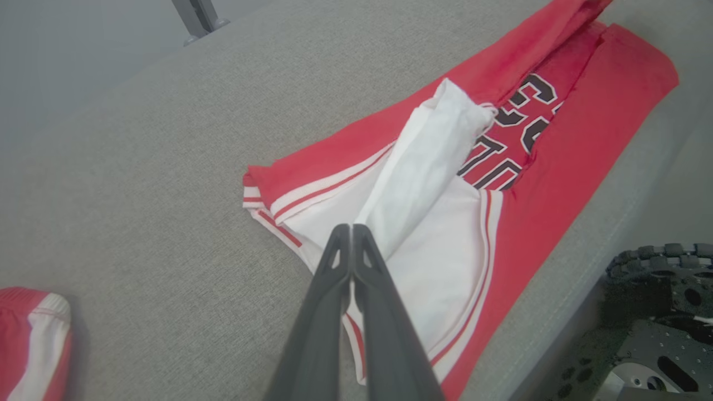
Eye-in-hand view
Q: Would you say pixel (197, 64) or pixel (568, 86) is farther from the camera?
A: Pixel (197, 64)
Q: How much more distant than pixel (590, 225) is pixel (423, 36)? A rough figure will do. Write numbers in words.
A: Eight centimetres
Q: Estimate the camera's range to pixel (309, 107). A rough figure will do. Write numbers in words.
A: Twenty-five centimetres
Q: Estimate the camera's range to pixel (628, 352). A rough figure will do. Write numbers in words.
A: Thirty-three centimetres
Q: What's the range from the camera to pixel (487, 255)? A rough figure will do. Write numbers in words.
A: Seventeen centimetres
